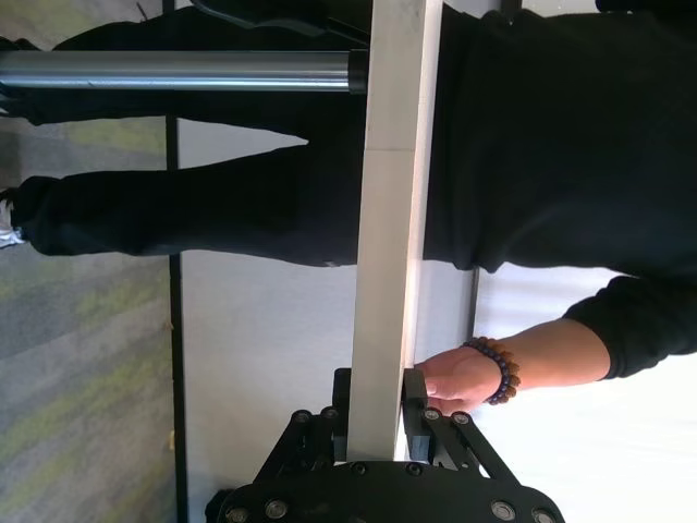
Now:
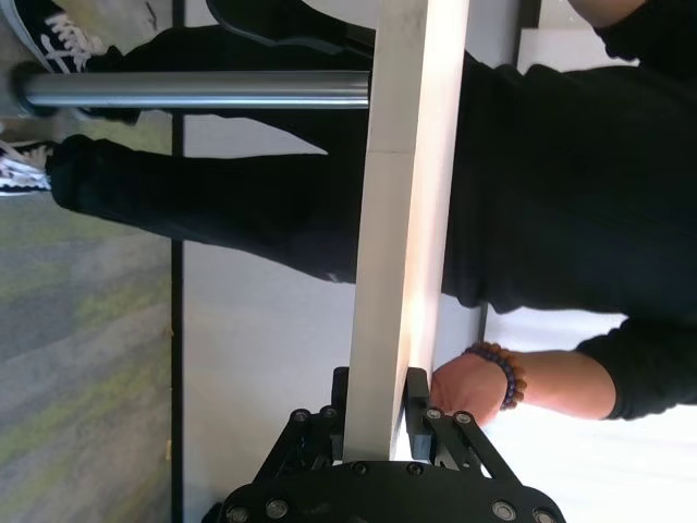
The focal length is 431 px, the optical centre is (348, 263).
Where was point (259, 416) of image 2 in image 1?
[260, 405]
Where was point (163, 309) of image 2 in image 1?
[163, 304]
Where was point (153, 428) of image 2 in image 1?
[156, 419]
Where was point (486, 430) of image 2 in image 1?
[479, 412]
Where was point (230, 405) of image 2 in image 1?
[231, 395]
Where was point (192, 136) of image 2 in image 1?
[184, 133]
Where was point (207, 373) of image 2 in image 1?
[207, 364]
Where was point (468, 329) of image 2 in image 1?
[460, 314]
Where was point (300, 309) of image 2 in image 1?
[296, 300]
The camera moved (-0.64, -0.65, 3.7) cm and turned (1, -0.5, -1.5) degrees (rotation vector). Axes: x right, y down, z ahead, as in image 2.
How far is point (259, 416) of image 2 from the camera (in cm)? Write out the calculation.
In image 1: (260, 405)
Lens distortion: small
Corrected for the turn = (260, 405) rotated by (-1, 0.5, 1.5) degrees = (260, 411)
Shift in y = 411 − 416 = -5 px, too small to triangulate
Depth ≈ 142.2 cm
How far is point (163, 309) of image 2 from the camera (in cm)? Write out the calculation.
In image 1: (163, 304)
Lens distortion: small
Corrected for the turn = (163, 304) rotated by (-1, 0.5, 1.5) degrees = (166, 307)
Shift in x = 166 − 163 = 3 px, too small to triangulate
Depth ≈ 137.8 cm
